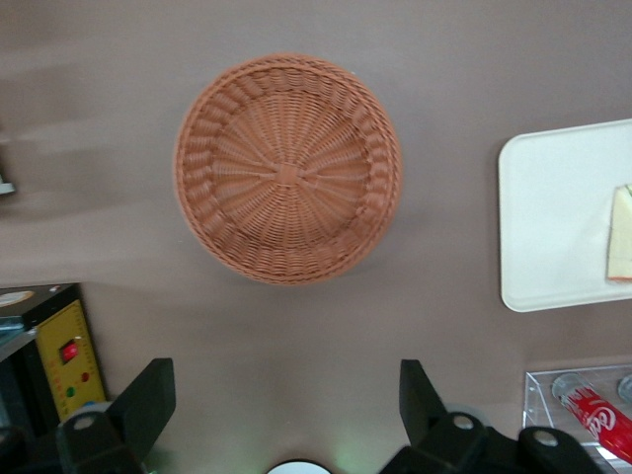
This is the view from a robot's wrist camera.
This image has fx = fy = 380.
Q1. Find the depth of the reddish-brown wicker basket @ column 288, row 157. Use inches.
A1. 20.7 in

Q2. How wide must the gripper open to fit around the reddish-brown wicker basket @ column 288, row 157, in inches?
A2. 11.3 in

